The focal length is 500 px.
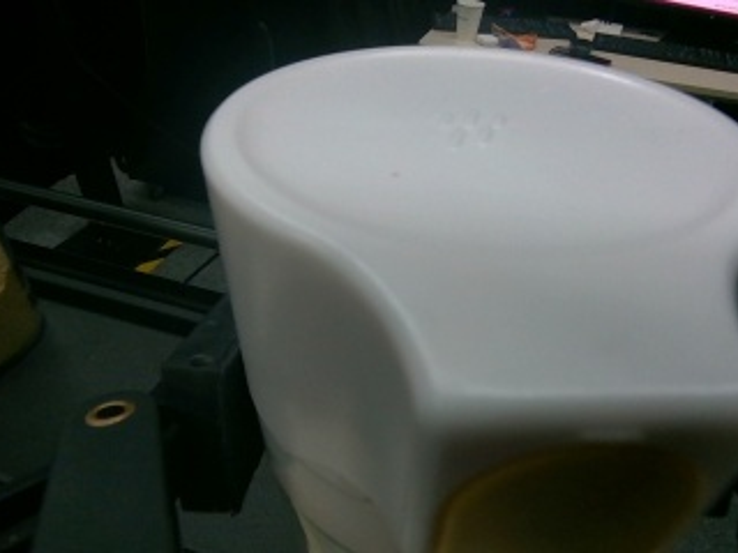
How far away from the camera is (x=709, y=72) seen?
141.9 centimetres

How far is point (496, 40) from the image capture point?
1.56m

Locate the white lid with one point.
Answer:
[487,217]

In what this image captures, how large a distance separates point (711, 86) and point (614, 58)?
0.894 ft

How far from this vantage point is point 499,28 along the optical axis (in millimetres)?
1652

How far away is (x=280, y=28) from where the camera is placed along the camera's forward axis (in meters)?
1.48

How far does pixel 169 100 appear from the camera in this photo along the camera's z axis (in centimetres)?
166.3

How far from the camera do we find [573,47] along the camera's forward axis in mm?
1521

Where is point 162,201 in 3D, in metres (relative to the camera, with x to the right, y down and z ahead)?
(-0.817, -0.297, 2.007)

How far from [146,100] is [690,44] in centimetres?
176.7

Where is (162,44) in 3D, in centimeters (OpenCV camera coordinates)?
(-63.2, -71.1, 154.9)

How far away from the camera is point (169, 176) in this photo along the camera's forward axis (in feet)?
6.25

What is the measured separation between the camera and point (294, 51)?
4.988 feet
